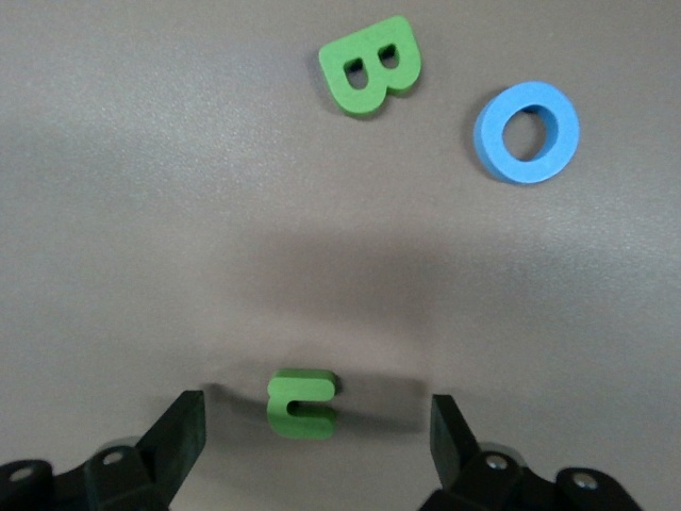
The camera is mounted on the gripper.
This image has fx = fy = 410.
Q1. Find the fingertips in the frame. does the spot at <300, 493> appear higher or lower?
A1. lower

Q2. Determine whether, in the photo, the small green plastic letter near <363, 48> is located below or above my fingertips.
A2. above

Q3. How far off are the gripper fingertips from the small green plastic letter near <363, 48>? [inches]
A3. 5.3

